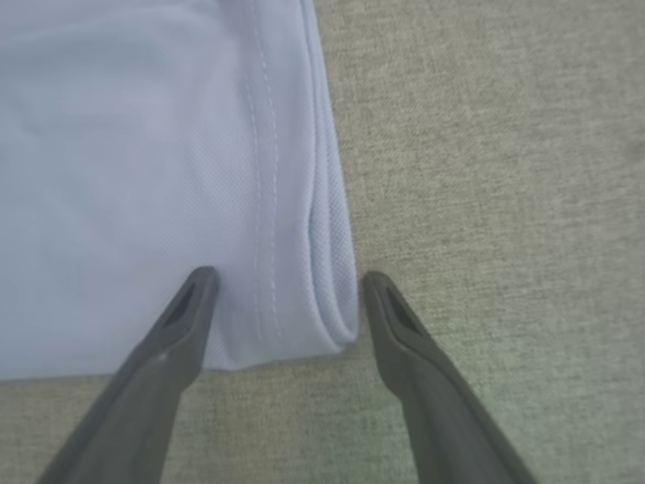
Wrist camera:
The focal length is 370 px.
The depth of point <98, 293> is 10.2cm.
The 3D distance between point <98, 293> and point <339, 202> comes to 7.5cm.
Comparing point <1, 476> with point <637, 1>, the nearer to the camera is point <1, 476>.
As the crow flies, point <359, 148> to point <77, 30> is 9.5cm.
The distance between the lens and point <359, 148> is 10.8cm.
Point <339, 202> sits 10.2cm from the camera.
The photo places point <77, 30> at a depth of 10.7cm.
